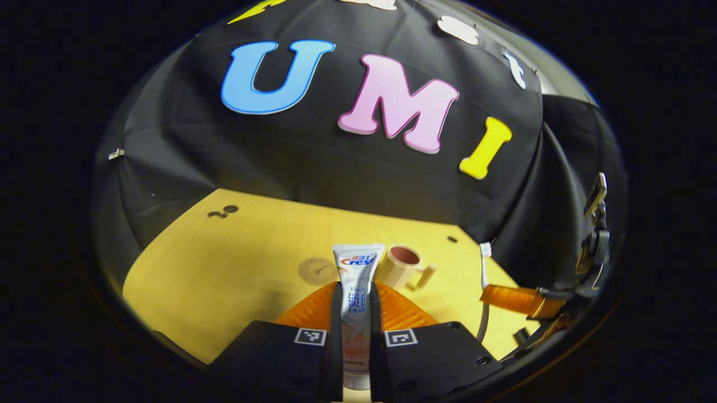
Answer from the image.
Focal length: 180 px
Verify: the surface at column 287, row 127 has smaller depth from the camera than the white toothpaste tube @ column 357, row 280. No
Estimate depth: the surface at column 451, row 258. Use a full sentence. The distance between the lens and the surface at column 451, row 258 is 55.7 cm.
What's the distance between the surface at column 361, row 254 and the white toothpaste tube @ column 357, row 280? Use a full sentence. The segment joining the surface at column 361, row 254 and the white toothpaste tube @ column 357, row 280 has a length of 2.4 cm.
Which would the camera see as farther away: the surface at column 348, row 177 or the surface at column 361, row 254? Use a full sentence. Of the two, the surface at column 348, row 177 and the surface at column 361, row 254, the farther is the surface at column 348, row 177.
